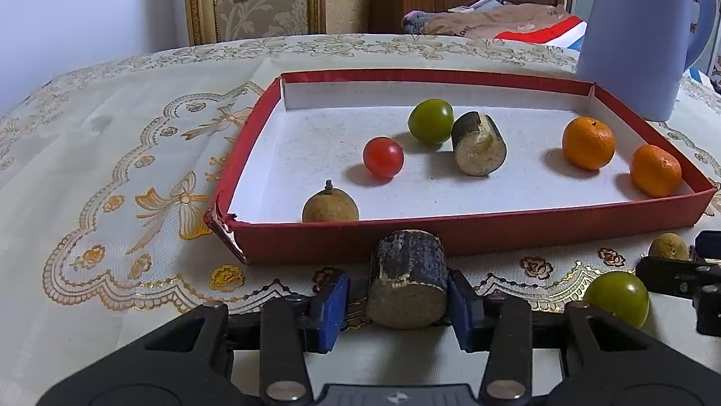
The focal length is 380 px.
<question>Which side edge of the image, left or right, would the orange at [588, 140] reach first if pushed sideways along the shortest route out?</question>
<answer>right</answer>
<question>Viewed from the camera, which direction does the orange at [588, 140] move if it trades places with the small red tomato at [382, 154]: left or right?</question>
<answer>left</answer>
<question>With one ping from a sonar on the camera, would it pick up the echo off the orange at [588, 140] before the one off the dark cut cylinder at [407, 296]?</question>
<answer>no</answer>
